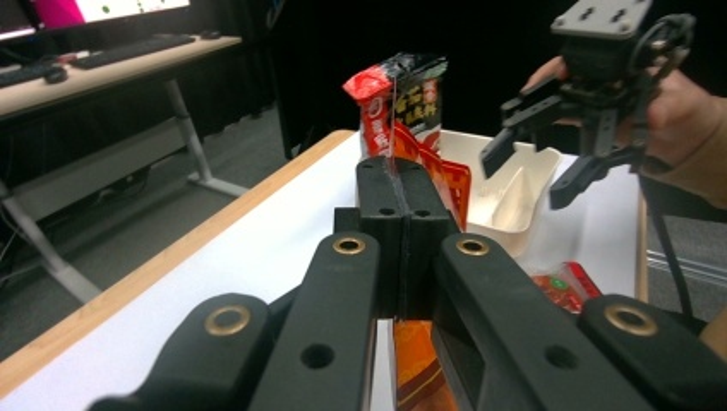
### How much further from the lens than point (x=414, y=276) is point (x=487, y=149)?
22.1 centimeters.

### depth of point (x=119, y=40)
163.7 centimeters.

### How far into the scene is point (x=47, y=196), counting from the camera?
144.7 centimeters.

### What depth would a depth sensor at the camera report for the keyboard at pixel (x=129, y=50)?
139.2 centimeters.

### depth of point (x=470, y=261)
6.9 centimeters.

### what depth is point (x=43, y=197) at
143.7 centimeters.

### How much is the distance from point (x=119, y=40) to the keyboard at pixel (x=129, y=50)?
35.1 centimeters.

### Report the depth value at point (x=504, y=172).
52.3 centimeters.

